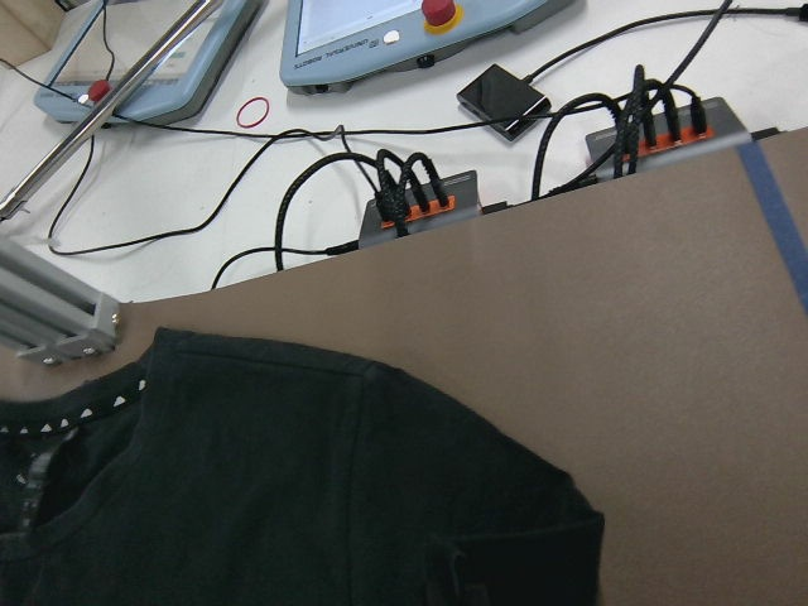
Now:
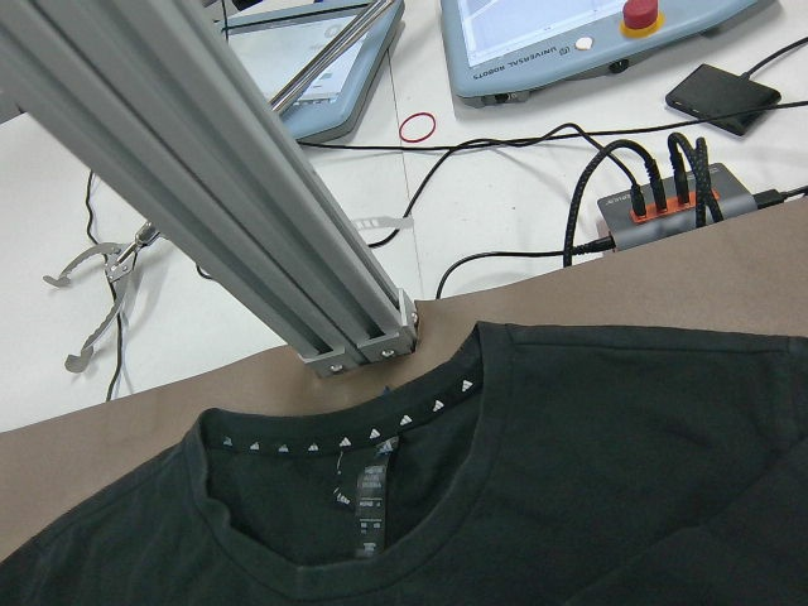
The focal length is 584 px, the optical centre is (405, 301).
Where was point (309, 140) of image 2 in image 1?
[155, 122]
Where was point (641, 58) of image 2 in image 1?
[451, 53]
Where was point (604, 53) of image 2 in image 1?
[411, 47]
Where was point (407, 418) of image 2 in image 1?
[88, 411]
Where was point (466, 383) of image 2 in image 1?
[142, 383]
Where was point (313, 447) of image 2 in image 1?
[24, 430]
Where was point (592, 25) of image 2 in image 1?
[406, 17]
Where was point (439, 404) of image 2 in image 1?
[121, 400]
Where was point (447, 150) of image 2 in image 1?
[270, 139]
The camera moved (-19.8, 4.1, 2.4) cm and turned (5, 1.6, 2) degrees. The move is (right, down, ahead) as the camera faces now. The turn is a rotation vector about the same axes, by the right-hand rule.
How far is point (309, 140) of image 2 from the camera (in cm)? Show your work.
Same point in image 1: (155, 122)
Lens distortion: small
With the camera's turn undone = (155, 122) rotated by (-5, -1.6, -2) degrees = (136, 184)
Disparity in x = 136 - 309 = -173 px
Pixels from centre = 136 - 405 = -269 px
Depth = (focal length * move right - pixels from centre * move ahead) / disparity = (584 * (-19.8) - (-269) * 2.4) / (-173) = (-11563.2 - (-645.6)) / (-173) = -10917.6 / (-173) = 63.1 cm
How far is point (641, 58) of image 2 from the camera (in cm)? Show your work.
Same point in image 1: (451, 53)
Lens distortion: small
With the camera's turn undone = (451, 53) rotated by (-5, -1.6, -2) degrees = (426, 110)
Disparity in x = 426 - 641 = -215 px
Pixels from centre = 426 - 405 = 21 px
Depth = (focal length * move right - pixels from centre * move ahead) / disparity = (584 * (-19.8) - 21 * 2.4) / (-215) = (-11563.2 - 50.4) / (-215) = -11613.6 / (-215) = 54.0 cm
